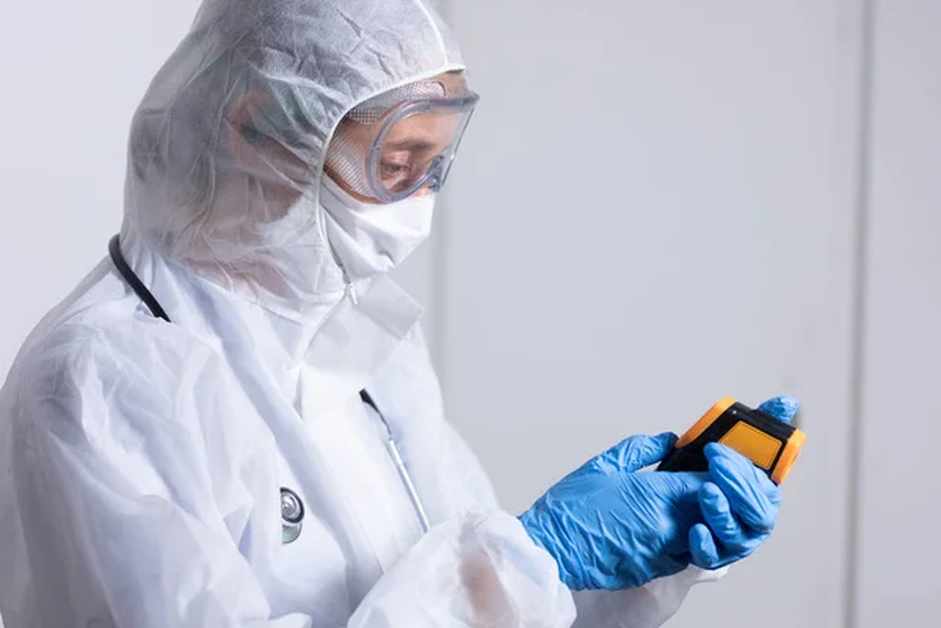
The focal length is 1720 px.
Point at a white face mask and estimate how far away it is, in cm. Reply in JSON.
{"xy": [374, 230], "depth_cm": 129.6}
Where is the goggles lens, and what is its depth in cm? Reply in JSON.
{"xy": [399, 145], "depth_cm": 127.8}
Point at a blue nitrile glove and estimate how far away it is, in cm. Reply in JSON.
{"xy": [618, 518], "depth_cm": 124.6}
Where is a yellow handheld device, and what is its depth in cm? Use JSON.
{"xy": [741, 438], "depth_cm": 129.3}
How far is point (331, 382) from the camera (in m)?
1.357
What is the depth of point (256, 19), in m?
1.257
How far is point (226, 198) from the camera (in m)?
1.270
